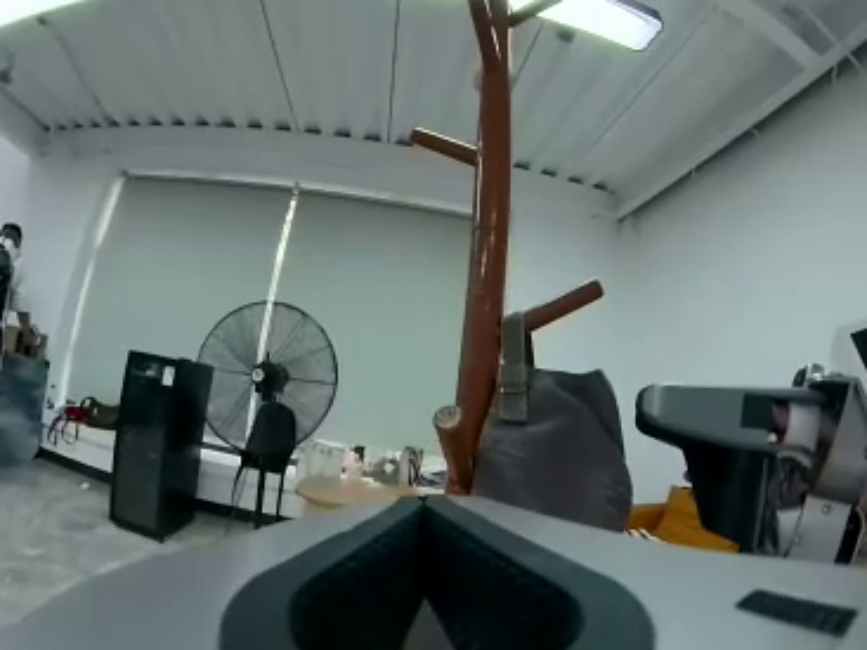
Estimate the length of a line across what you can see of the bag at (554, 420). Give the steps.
Real span ≈ 8.7 cm
Edges: (491, 408), (619, 433)
Apparent span = √((619 - 491)² + (433 - 408)²) = 130 px
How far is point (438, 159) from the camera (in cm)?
269.1
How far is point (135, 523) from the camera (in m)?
1.592
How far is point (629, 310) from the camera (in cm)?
270.3
